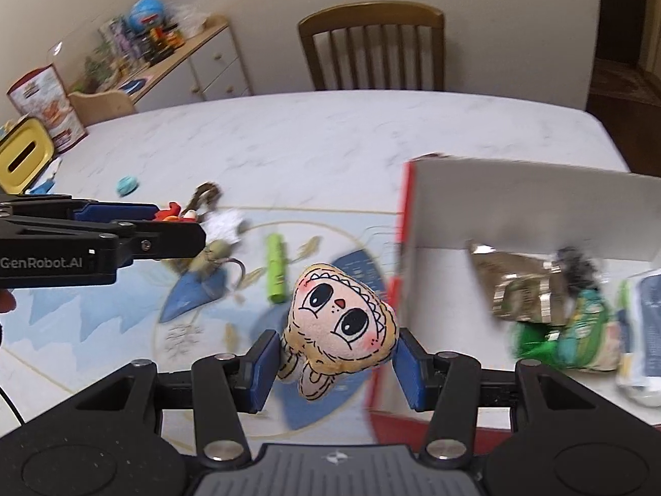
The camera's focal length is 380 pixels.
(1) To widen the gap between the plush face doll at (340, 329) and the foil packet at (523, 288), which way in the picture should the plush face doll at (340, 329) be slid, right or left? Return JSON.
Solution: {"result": "left"}
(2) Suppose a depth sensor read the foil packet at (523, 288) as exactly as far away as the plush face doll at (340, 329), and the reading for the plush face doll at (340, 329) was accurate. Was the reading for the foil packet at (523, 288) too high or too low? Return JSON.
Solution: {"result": "too low"}
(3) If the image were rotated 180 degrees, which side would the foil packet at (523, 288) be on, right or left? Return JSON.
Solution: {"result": "left"}
